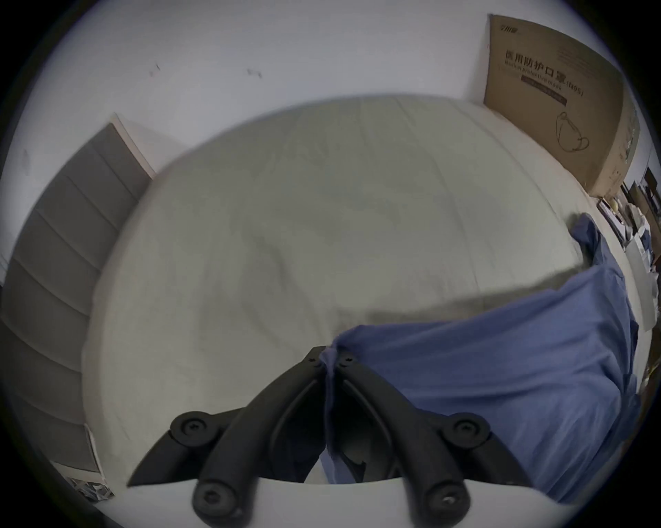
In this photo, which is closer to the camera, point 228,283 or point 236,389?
point 236,389

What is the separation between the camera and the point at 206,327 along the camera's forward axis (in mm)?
175

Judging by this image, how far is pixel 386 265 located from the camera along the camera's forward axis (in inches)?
7.03

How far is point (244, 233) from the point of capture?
23.1cm

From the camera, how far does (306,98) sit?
512 mm

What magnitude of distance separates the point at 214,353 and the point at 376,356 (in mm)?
153

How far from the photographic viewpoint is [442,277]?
0.163 m

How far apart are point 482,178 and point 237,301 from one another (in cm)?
37.6

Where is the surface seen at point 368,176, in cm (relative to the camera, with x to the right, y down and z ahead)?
(5.2, -12.3, 24.9)

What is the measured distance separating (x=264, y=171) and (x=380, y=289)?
11.00 inches

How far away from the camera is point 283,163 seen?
0.997 feet

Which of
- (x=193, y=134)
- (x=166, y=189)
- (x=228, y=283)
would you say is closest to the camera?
(x=228, y=283)

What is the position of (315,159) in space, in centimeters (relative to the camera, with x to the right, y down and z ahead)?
(-2.6, -17.4, 29.3)

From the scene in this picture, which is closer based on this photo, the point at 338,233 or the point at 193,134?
the point at 338,233

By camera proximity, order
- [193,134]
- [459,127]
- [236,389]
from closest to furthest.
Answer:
[236,389] → [459,127] → [193,134]

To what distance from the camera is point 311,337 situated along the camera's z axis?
0.514 ft

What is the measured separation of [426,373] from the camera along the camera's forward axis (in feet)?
0.364

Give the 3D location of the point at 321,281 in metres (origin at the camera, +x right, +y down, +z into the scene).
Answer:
(-0.009, 0.016, 0.181)

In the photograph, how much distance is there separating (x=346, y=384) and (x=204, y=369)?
165 mm

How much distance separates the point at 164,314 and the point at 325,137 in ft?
1.347

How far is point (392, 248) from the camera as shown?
0.186 meters

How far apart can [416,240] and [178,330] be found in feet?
0.945
